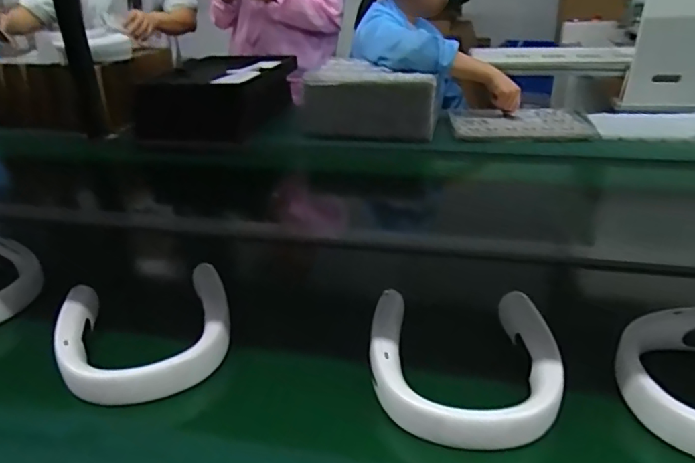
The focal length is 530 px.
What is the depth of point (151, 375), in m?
0.60
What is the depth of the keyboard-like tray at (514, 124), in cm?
133.4
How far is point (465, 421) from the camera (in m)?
0.53
